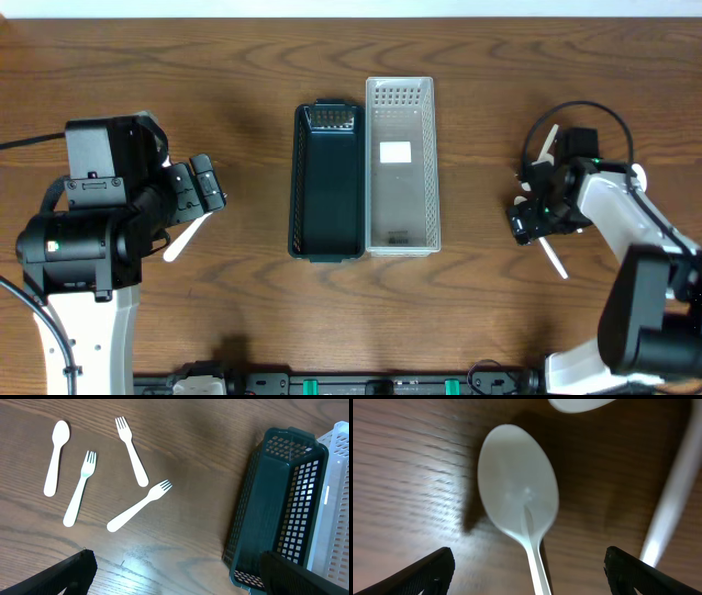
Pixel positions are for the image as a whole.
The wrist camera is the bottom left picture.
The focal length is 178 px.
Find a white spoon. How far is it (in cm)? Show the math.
Location: (56, 456)
Endpoints: (46, 495), (64, 421)
Size in pixels = sqrt((64 - 46)**2 + (495 - 421)**2) = 76 px
True size ~ 16.4 cm
Depth = focal length * true size / size in pixels = 178 * 16.4 / 76 = 38.4 cm
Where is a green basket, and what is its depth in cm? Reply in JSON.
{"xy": [272, 508], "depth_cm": 39.8}
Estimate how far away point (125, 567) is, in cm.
36.0
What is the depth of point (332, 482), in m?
0.41
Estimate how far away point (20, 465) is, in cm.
36.4
